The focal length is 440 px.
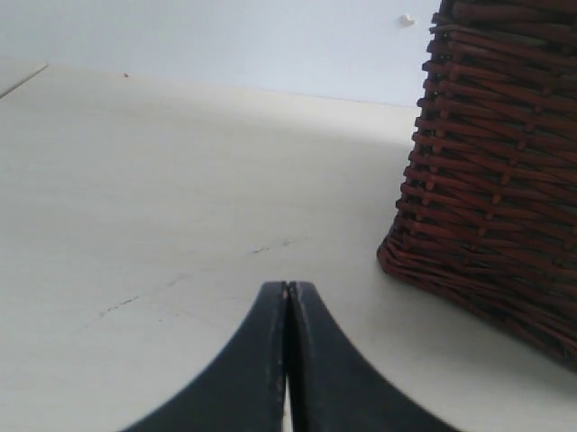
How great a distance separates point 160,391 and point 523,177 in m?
0.229

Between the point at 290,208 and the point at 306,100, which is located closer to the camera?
the point at 290,208

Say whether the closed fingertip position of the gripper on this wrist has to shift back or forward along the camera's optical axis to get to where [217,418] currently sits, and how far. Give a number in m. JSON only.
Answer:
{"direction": "back", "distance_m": 0.059}

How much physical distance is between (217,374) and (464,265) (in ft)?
0.826

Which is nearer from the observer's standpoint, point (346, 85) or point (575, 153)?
point (575, 153)

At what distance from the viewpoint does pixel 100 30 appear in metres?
0.631

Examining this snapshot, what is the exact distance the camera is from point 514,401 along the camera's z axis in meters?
0.249

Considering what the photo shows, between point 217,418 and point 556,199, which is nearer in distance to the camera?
point 217,418

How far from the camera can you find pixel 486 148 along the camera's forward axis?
0.258 meters

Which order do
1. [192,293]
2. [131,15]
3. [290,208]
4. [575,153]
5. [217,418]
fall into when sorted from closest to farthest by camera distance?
[217,418] < [575,153] < [192,293] < [290,208] < [131,15]

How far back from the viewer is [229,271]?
316mm

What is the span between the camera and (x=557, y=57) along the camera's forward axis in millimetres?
224

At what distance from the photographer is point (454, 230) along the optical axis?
286 mm

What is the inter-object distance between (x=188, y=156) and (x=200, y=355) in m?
0.250

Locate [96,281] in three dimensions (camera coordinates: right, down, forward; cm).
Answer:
(-12.6, 5.6, 29.5)

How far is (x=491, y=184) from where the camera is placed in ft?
0.862

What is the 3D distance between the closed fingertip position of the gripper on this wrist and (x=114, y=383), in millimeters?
162

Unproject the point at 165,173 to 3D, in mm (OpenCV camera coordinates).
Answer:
(-118, -22, 431)

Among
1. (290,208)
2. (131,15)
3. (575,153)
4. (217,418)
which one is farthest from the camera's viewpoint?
(131,15)

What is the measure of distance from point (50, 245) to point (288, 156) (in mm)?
253

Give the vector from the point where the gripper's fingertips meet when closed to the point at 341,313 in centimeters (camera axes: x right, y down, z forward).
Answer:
(3.4, 4.6, 17.3)

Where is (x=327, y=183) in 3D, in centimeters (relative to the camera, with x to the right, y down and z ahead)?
(4.1, -1.3, 44.8)

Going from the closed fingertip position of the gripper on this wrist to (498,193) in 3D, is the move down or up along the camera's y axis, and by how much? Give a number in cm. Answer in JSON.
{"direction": "up", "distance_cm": 3.3}

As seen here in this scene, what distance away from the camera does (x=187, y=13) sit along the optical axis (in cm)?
61.6

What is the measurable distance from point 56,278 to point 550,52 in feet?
1.044

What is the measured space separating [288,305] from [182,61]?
61.5 cm

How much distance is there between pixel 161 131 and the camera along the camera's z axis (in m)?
0.499
